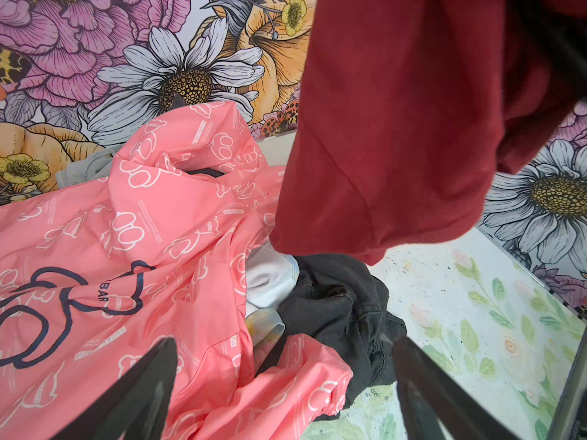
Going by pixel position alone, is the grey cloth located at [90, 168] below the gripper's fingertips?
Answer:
No.
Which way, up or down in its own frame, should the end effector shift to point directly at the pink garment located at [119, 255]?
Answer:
It's down in the gripper's frame.
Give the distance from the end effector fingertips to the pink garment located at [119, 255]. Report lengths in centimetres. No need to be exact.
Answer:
It's 24 cm.
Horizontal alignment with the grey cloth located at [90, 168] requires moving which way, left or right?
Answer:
Left, that's it.
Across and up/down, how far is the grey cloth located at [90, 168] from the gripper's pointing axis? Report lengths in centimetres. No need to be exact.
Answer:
You'd move 30 cm to the left and 3 cm down.
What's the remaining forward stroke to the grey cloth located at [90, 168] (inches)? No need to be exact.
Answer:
13 in in the pointing direction.
